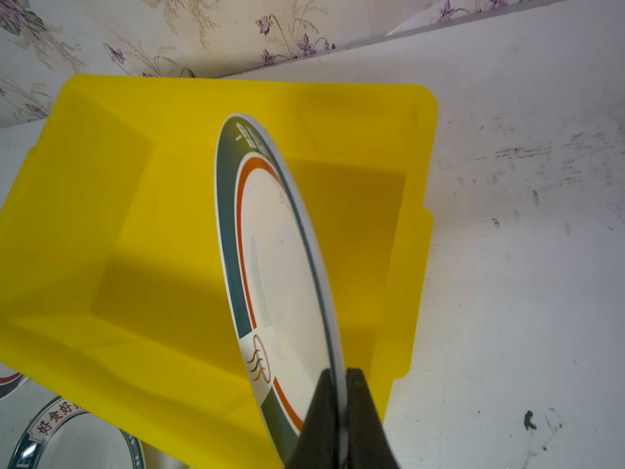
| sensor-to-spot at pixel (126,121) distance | 13.1 inches. |
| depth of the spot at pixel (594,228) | 7.6 inches. |
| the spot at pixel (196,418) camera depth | 7.4 inches. |
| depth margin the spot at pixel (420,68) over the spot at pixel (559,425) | 4.0 inches. |
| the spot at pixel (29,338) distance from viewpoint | 9.9 inches. |
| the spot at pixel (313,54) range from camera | 14.0 inches. |
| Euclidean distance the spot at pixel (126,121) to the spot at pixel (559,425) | 19.6 inches. |
